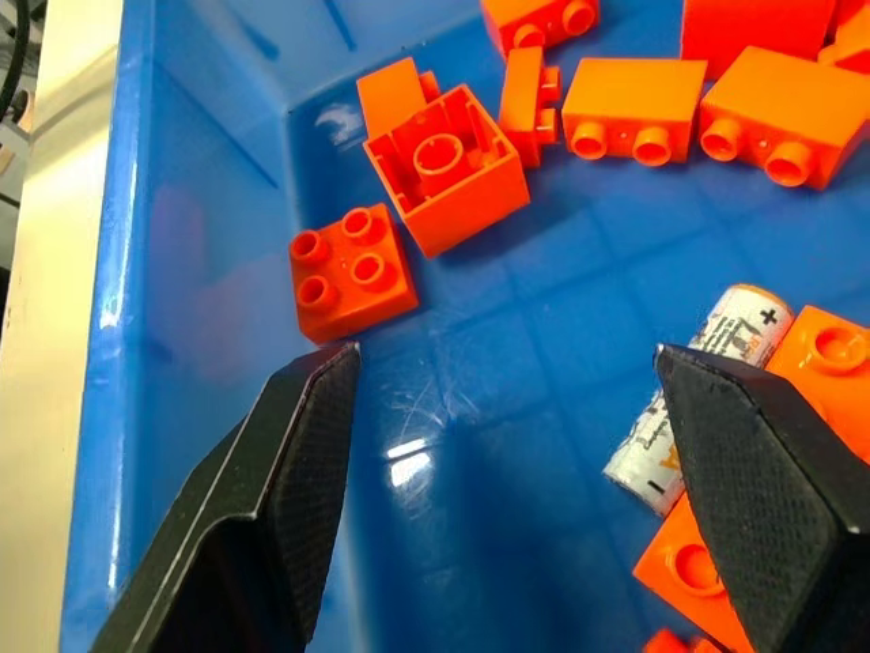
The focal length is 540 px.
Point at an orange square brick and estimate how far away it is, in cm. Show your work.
Pixel: (351, 278)
Opposite edges: (295, 290), (404, 256)
Apparent size = sqrt((404 - 295)**2 + (290 - 256)**2) = 114 px
True size ~ 2.9 cm
Distance from the camera = focal length * true size / apparent size = 540 * 2.9 / 114 = 13.7 cm
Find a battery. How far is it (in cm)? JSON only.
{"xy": [748, 323], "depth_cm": 10.8}
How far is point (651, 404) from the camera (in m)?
0.110
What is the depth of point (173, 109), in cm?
12.9
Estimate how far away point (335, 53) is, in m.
0.183
